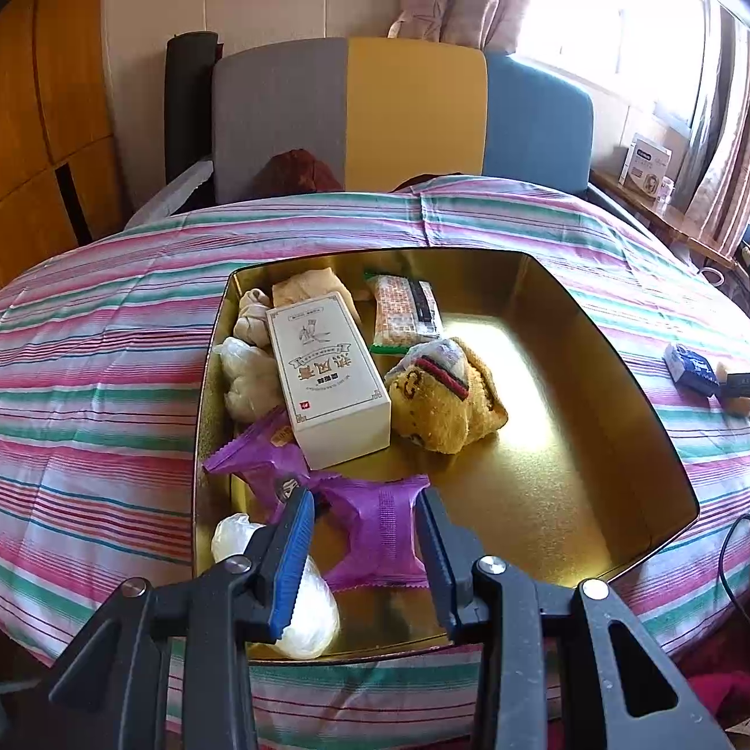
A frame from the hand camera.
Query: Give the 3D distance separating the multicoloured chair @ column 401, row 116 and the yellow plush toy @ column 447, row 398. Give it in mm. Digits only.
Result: 910
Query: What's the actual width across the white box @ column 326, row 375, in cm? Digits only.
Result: 5.1
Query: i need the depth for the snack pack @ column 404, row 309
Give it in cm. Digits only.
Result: 24.7
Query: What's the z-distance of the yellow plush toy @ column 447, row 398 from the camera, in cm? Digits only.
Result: 18.6
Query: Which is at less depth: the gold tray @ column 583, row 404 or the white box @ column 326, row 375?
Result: white box
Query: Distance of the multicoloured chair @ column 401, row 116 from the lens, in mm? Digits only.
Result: 701
